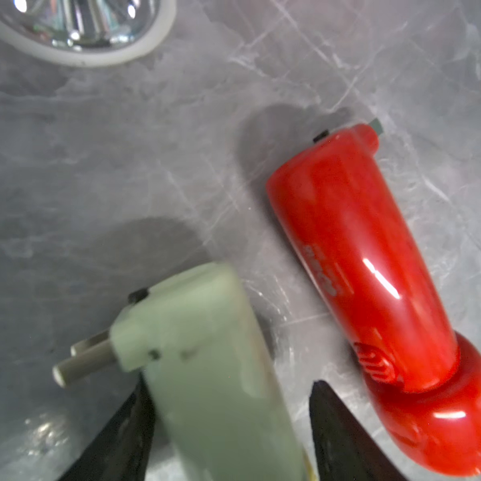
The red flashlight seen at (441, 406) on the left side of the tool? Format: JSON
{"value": false}
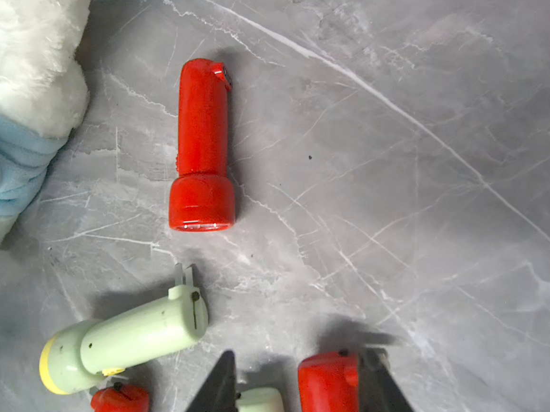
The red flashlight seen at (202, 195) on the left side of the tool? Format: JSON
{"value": true}
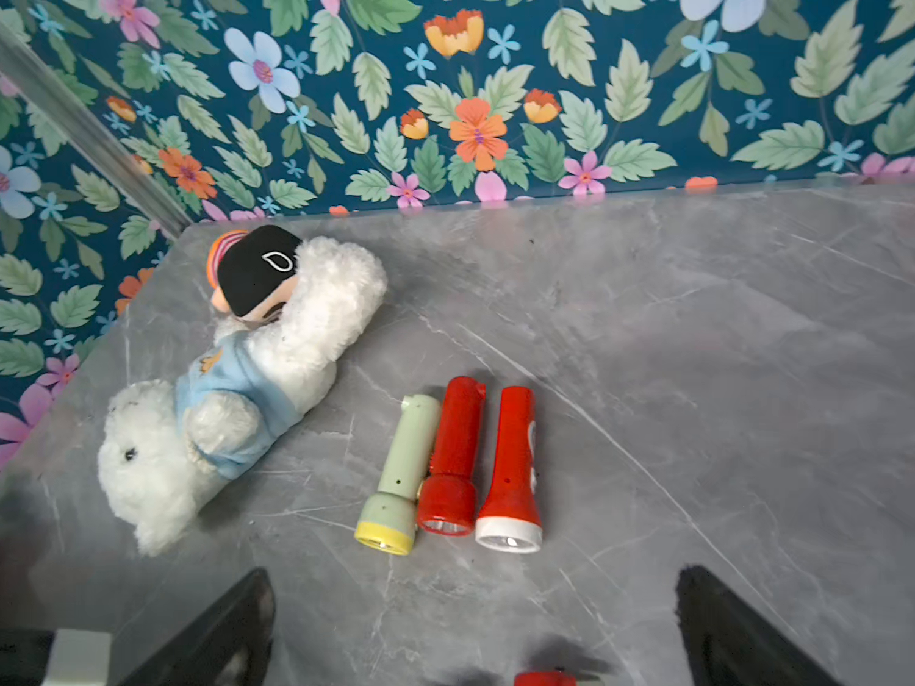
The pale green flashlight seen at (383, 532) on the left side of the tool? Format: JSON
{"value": true}
